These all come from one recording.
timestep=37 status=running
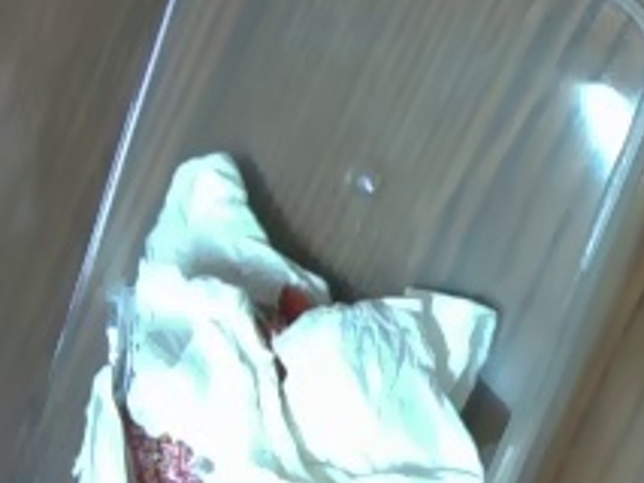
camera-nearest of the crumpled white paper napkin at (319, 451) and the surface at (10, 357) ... the crumpled white paper napkin at (319, 451)
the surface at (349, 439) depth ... 26.4 cm
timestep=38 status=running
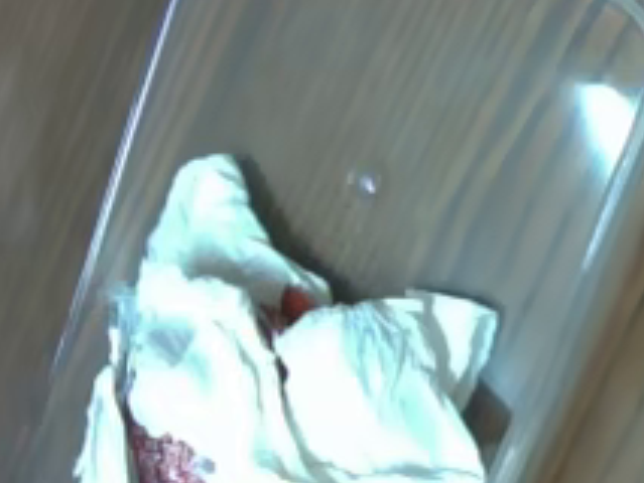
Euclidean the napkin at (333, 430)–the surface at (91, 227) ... 12.5 cm
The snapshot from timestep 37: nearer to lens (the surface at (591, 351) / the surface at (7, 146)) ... the surface at (591, 351)
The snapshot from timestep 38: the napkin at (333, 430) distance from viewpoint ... 26.3 cm
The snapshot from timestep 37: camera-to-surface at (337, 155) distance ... 30.1 cm
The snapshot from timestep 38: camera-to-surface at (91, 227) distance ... 34.7 cm
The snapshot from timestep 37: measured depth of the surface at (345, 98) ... 29.9 cm
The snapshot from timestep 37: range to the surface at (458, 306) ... 27.4 cm
